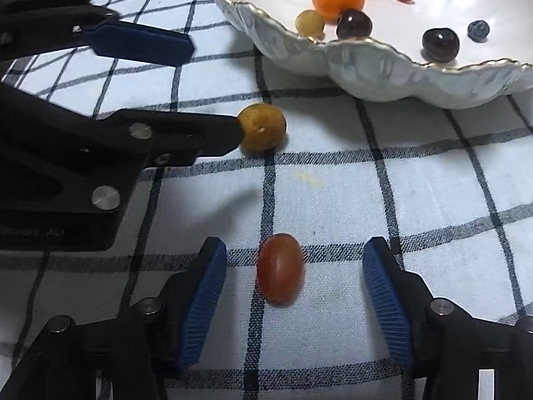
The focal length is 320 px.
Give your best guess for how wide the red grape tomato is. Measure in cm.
~1.9 cm.
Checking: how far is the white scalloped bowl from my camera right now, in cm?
~12.9 cm.
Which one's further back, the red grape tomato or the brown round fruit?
The brown round fruit.
